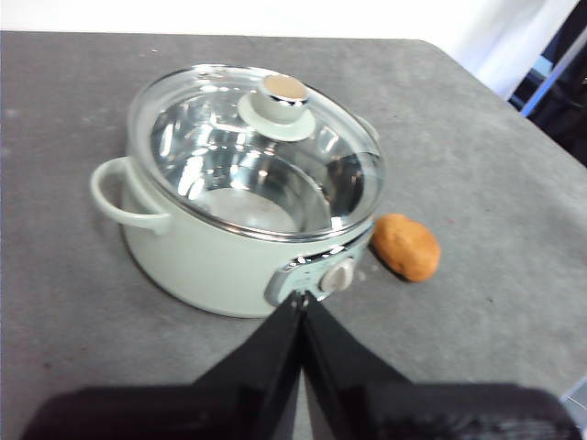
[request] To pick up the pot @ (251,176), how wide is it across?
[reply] 225 mm
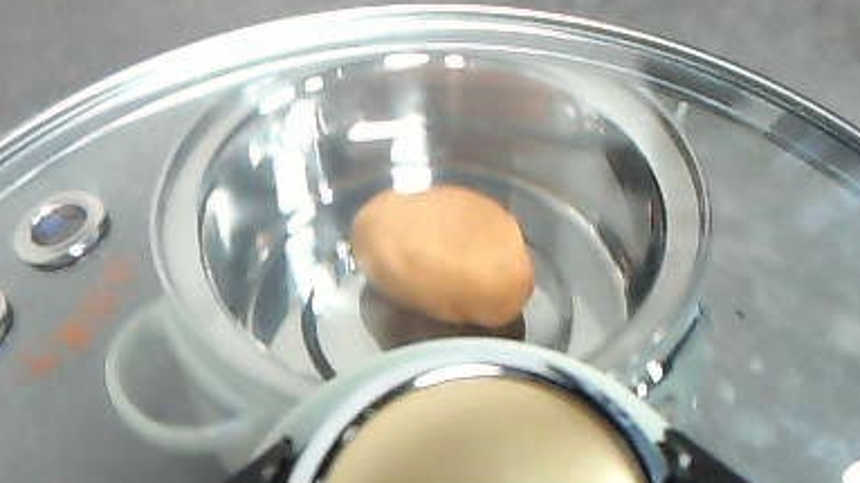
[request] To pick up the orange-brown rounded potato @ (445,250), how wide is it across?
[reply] 83 mm
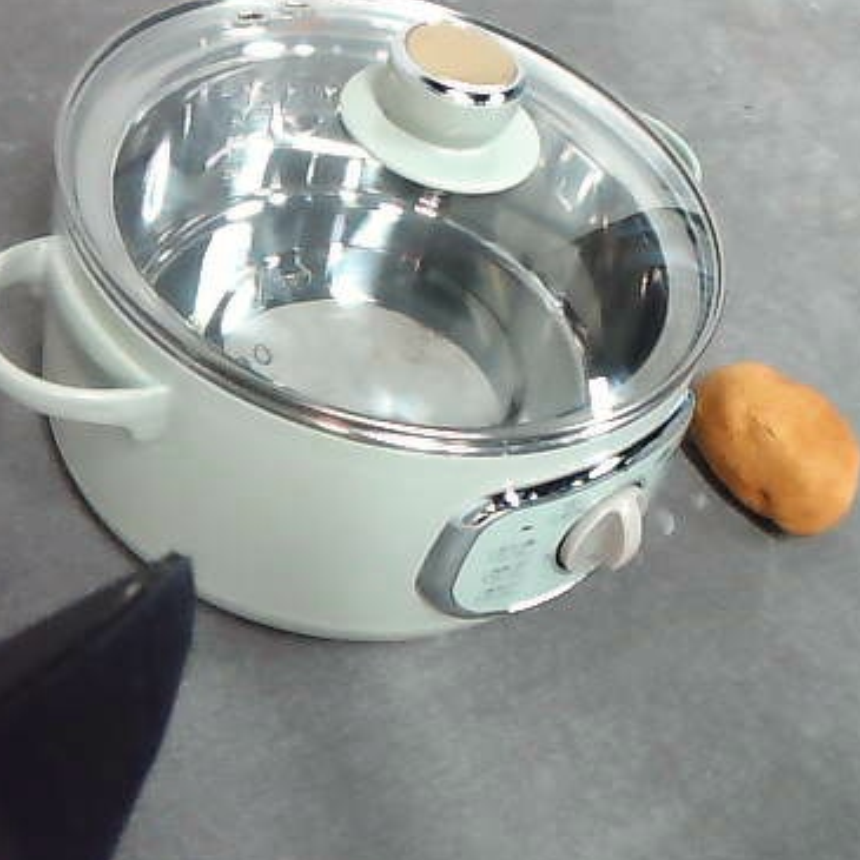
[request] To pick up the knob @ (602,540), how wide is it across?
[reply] 33 mm
